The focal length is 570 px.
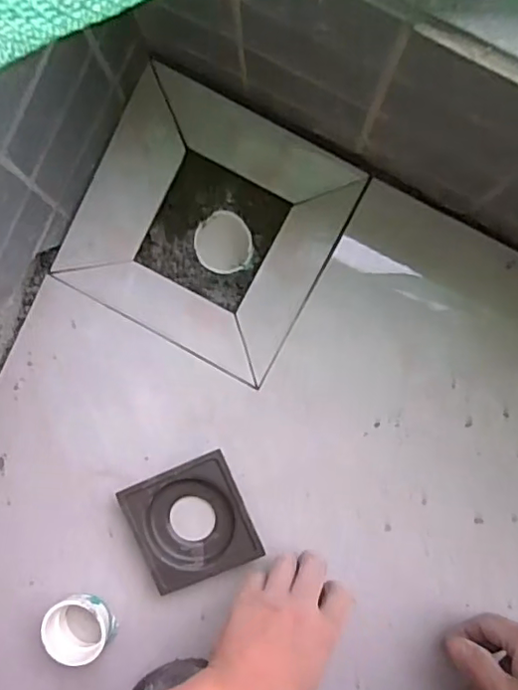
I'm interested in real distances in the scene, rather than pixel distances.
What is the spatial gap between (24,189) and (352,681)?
1.586 ft

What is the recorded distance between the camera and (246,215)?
518 millimetres

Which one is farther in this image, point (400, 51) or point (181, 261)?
point (181, 261)

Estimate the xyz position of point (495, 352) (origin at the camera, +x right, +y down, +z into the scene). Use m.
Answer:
(0.191, 0.012, 0.492)

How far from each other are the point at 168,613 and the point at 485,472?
303mm

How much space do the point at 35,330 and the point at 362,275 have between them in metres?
0.283

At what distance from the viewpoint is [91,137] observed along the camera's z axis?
1.557ft

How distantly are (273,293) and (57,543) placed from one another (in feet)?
0.969

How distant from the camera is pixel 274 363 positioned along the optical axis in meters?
0.494

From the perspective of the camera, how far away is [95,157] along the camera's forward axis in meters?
0.490

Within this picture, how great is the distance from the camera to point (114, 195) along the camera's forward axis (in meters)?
0.501

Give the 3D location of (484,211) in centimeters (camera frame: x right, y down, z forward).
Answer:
(16.9, -9.6, 48.0)

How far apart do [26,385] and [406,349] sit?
0.329 metres

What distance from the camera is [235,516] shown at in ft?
1.527

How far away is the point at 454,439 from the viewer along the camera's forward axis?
0.488 m

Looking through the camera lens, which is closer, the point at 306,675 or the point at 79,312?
the point at 306,675

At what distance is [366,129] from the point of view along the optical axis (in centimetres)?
45.3

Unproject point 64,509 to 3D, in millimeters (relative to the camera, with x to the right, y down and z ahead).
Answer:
(-178, 150, 483)

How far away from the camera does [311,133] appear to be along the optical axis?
1.620ft

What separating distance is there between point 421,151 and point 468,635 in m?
0.371

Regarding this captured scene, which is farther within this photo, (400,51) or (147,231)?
(147,231)
